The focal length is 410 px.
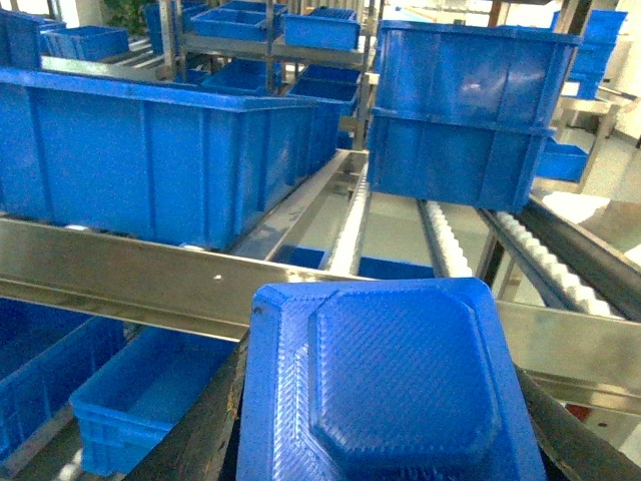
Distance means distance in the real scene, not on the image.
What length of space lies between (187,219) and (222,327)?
0.13 meters

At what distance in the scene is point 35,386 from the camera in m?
0.80

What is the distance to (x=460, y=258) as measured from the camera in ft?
1.86

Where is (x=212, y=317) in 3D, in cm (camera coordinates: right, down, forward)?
(-12.4, 7.0, 42.9)

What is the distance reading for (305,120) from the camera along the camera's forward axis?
77.9cm

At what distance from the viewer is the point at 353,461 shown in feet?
0.19

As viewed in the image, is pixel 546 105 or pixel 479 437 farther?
pixel 546 105

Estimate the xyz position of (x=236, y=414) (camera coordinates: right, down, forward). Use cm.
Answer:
(-1.5, 2.7, 6.6)

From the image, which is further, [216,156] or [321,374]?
[216,156]

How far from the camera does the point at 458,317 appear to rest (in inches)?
2.72

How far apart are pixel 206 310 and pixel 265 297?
379 mm

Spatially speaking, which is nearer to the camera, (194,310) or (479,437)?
(479,437)

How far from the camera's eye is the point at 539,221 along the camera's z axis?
783mm

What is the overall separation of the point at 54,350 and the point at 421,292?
38.78 inches

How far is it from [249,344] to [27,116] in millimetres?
497

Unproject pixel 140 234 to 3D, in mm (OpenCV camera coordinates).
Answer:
(-220, -18, 470)

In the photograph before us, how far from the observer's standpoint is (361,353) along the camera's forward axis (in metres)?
0.07

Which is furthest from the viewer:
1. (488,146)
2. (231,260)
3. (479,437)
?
(488,146)

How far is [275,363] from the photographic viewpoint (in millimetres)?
65

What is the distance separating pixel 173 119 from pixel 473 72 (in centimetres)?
57.6

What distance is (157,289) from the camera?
0.42 m

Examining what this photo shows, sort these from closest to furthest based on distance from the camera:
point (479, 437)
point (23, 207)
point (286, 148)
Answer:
1. point (479, 437)
2. point (23, 207)
3. point (286, 148)

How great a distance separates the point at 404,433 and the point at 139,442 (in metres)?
0.77
